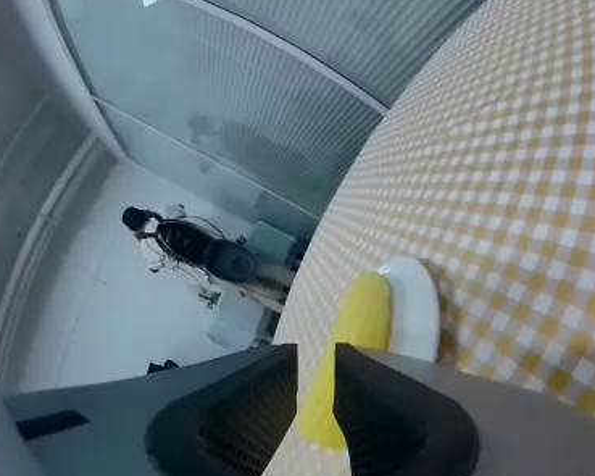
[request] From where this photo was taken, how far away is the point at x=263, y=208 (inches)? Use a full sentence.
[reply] The distance between the lens and the point at x=263, y=208 is 82.5 inches.
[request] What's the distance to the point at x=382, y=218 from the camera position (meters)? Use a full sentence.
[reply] The point at x=382, y=218 is at a depth of 0.316 meters.
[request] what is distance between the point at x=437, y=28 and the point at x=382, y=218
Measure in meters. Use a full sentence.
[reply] From the point at x=437, y=28 to the point at x=382, y=218 it is 0.535 meters.
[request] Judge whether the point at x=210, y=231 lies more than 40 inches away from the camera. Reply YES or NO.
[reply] YES.
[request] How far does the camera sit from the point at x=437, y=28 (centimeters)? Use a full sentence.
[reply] From the viewpoint of this photo, the point at x=437, y=28 is 41.5 centimeters away.
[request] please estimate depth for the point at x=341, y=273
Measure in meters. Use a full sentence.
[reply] Along the camera's viewing axis, the point at x=341, y=273 is 0.357 meters out.
